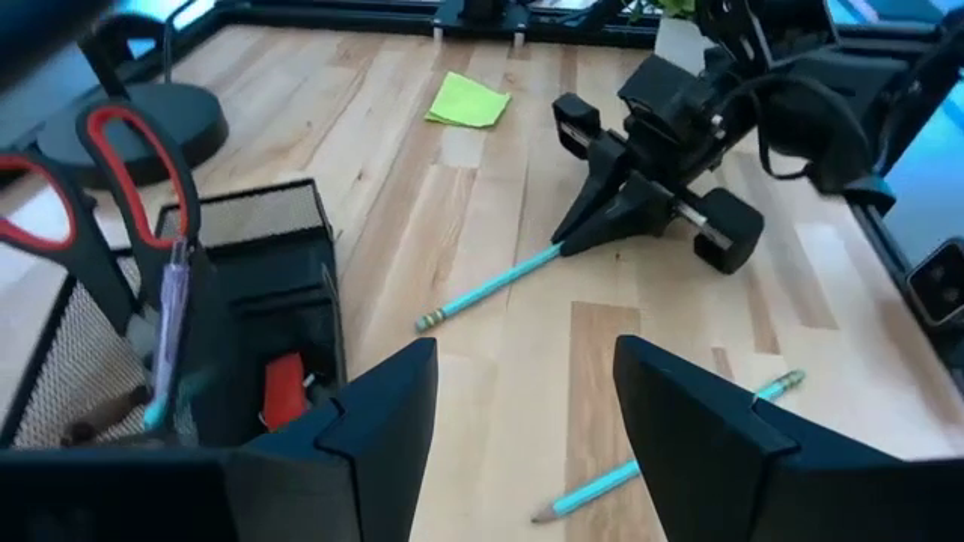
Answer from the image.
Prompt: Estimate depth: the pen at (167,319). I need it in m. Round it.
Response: 0.21

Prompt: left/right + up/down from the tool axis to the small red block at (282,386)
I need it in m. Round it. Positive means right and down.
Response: [-0.12, 0.09]

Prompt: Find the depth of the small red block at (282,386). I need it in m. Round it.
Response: 0.27

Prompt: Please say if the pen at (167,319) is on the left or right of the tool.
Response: left

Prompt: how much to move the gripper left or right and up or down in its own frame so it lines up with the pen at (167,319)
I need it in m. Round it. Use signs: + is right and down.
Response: [-0.15, 0.03]

